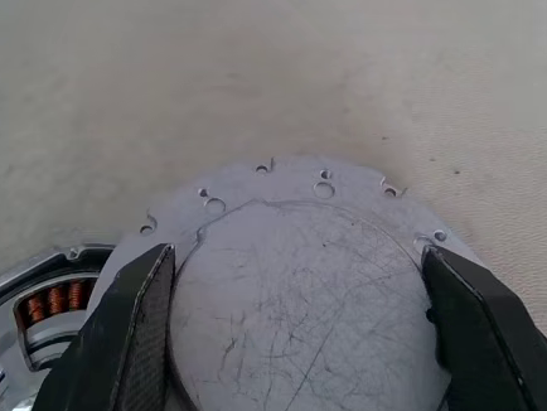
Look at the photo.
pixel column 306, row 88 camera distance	7 in.
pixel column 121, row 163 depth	7 in.
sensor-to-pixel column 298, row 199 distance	5 in.
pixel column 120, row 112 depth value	7 in.
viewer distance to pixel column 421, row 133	6 in.
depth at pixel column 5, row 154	7 in.
